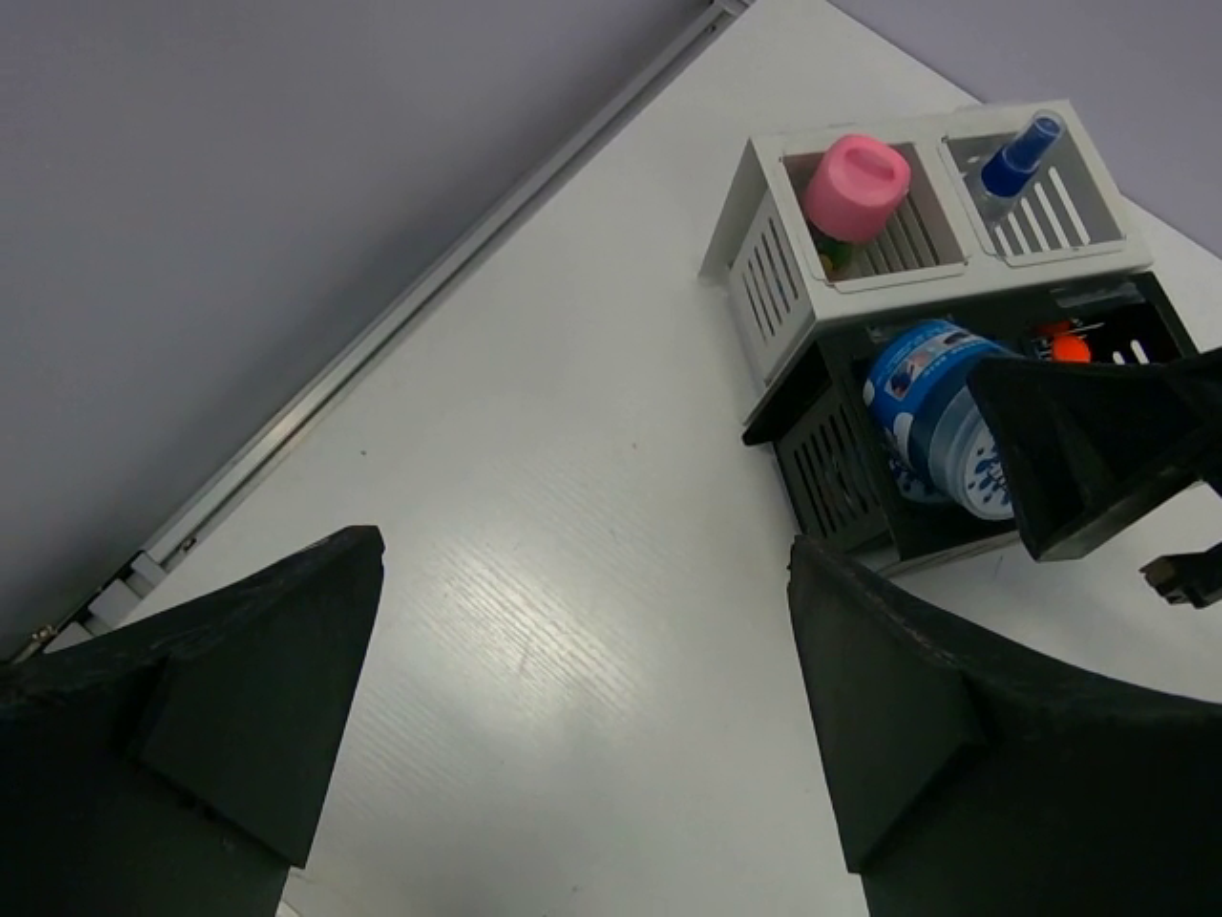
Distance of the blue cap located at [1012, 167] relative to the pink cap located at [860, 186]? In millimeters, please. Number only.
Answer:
101
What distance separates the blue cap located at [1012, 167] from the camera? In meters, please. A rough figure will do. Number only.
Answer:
0.38
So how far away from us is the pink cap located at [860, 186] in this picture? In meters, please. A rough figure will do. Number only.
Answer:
0.34
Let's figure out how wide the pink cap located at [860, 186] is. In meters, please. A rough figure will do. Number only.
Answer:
0.04
